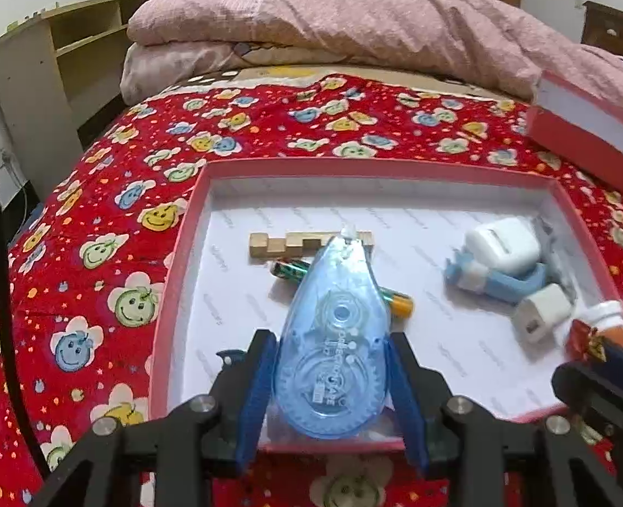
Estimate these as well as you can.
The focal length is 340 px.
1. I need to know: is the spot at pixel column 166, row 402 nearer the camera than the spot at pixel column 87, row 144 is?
Yes
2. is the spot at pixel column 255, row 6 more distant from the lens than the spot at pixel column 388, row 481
Yes
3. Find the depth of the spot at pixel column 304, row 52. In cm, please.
Estimated at 59.0 centimeters.
